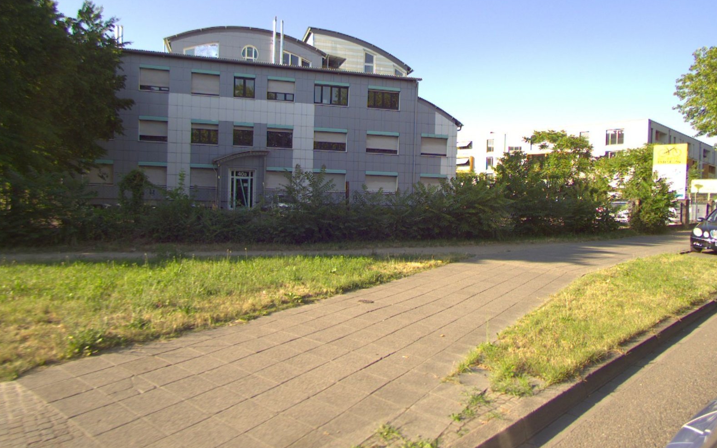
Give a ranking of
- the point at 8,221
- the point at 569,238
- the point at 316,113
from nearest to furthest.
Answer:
the point at 8,221 < the point at 569,238 < the point at 316,113

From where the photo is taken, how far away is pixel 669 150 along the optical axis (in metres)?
29.6

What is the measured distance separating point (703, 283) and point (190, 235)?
10885 mm

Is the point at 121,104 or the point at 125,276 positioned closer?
the point at 125,276

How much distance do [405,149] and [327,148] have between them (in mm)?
6387

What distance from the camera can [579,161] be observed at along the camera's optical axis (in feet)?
165

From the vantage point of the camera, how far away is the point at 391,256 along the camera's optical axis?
9.51 metres

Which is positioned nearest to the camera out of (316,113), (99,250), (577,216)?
(99,250)

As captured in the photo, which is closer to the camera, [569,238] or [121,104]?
[569,238]

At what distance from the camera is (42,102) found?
1835 cm

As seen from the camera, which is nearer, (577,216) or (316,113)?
(577,216)

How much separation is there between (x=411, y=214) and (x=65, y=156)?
21228 mm

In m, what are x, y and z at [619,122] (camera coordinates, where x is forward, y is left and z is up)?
(65.60, -37.17, 14.05)

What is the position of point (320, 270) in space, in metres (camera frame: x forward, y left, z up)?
(7.38, 0.63, -0.74)

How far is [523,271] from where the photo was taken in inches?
338

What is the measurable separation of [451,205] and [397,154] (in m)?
22.5

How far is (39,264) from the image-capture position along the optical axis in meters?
7.48

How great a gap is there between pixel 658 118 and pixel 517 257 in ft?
225

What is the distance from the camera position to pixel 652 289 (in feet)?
23.5

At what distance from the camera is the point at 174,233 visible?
11.5 metres

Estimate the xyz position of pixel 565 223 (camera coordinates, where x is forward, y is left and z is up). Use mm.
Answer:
(16454, -7371, 31)

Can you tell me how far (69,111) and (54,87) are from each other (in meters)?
2.57

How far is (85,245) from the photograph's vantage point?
10.7 m
